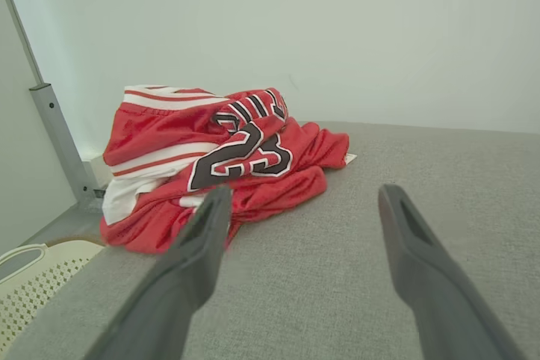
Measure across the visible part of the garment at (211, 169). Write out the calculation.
Physical size ~ 19.1 cm
Opposite edges: (110, 168), (323, 172)
Size in the image = sqrt((323 - 110)**2 + (172 - 168)**2) = 213 px
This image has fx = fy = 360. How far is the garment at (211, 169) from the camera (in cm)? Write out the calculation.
Distance from the camera = focal length * physical size / size in the image = 360 * 19.1 / 213 = 32.3 cm
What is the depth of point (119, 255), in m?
0.336
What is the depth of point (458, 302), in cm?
7.2
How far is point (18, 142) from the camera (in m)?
0.763
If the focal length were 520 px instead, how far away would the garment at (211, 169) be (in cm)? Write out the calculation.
Distance from the camera = focal length * physical size / size in the image = 520 * 19.1 / 213 = 46.6 cm
